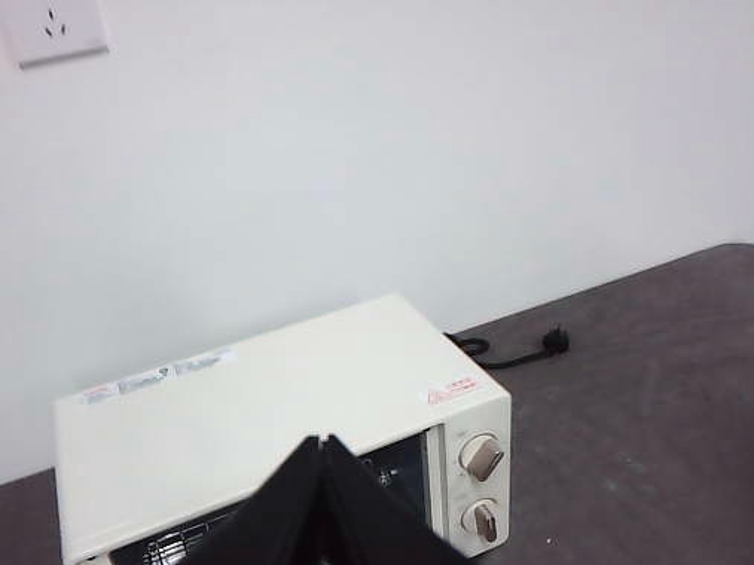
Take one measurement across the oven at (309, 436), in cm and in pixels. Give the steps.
Physical span ≈ 37.2 cm
Endpoints: (56, 458), (511, 419)
Apparent span = √((511 - 56)² + (458 - 419)²) = 457 px
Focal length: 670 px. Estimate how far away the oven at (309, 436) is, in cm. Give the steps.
Distance from the camera = focal length × physical span / apparent span = 670 × 37.2 / 457 = 54.5 cm
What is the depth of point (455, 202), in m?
0.898
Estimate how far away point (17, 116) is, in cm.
67.5
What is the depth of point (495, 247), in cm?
95.8
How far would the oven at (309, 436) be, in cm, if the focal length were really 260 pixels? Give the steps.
Distance from the camera = focal length × physical span / apparent span = 260 × 37.2 / 457 = 21.2 cm
